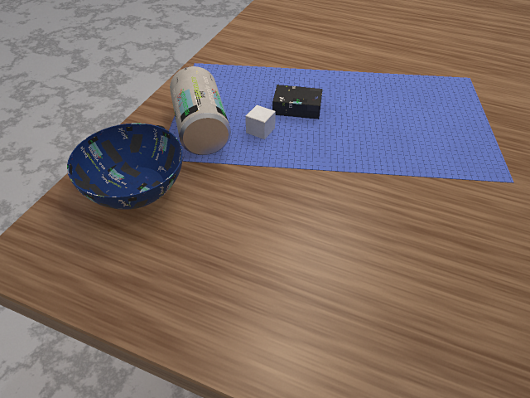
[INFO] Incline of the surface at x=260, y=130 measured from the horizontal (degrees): 90 degrees
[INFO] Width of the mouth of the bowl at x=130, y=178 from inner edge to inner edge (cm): 12.7 cm
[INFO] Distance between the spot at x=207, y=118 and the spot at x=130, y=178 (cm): 12.2 cm
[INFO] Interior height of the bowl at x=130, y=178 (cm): 4.8 cm
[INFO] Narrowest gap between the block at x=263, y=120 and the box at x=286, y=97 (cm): 2.6 cm
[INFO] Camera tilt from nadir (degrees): 44 degrees
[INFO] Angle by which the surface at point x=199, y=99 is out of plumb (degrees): 89 degrees
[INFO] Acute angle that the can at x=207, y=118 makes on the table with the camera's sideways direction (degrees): 76 degrees
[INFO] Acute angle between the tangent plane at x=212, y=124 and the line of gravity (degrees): 0 degrees
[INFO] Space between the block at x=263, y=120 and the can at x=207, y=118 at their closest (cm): 2.7 cm
